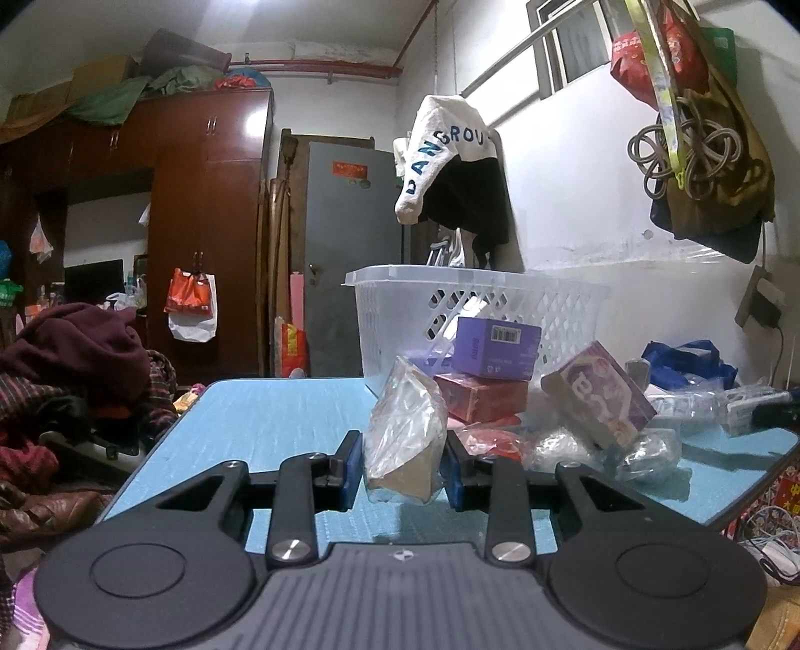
(1) What is the distance between the blue table located at (280,420) and the garment located at (450,165), measured point to point? No need to be exact. Write numbers in words.
Solution: One hundred thirty-one centimetres.
(2) Can you tell me which is farther away, the tilted purple-and-tan box located at (598,395) or the purple box located at (495,348)?
Solution: The purple box.
(3) how far between the purple box located at (495,348) and the tilted purple-and-tan box located at (598,395)
No need to be exact. Write numbers in words.
Solution: Seven centimetres.
(4) I'm curious how wide the purple box located at (495,348) is. No need to be exact. Write numbers in words.
Solution: Four centimetres.
(5) what is distance between the white plastic basket located at (400,300) and the red box located at (483,398)
No need to be exact. Write numbers in words.
Solution: Twelve centimetres.
